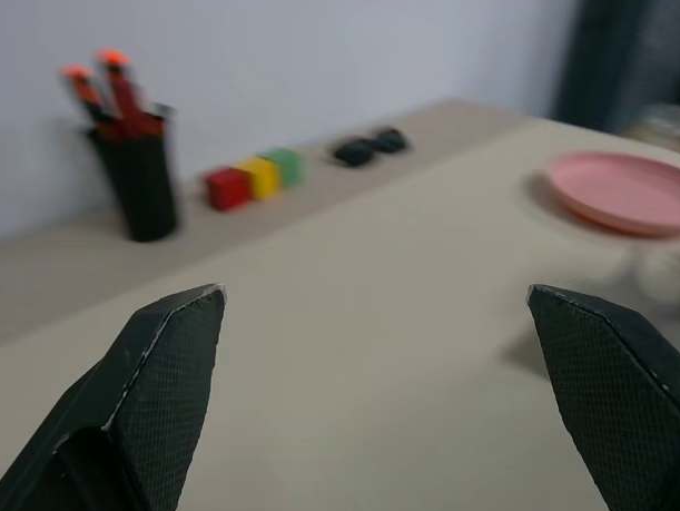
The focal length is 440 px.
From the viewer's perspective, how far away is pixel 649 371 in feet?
0.211

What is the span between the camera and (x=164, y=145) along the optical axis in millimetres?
446

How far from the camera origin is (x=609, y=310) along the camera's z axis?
79 mm

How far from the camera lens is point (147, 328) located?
7.1cm

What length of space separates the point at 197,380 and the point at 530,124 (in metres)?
0.858

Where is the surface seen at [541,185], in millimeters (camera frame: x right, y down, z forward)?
(264, -92, 579)

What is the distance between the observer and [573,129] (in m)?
0.788

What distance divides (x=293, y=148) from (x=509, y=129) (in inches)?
15.16

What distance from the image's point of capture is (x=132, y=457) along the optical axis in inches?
2.34

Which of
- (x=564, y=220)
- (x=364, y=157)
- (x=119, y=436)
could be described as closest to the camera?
(x=119, y=436)

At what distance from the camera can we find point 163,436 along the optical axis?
0.222ft

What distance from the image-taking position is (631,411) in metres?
0.068

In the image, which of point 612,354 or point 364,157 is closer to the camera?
point 612,354

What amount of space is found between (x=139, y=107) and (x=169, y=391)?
41.4 centimetres

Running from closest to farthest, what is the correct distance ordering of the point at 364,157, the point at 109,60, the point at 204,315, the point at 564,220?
the point at 204,315
the point at 109,60
the point at 564,220
the point at 364,157

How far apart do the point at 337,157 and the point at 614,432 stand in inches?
23.26

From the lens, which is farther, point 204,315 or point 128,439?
point 204,315

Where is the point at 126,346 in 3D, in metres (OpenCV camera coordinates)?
(-0.033, 0.014, 0.067)

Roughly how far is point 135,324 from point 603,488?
8.4 centimetres

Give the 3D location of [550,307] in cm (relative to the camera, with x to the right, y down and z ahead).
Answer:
(4.5, 1.1, 9.4)

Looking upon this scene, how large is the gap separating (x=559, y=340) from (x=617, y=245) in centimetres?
43.7

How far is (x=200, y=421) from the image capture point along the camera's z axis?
86mm
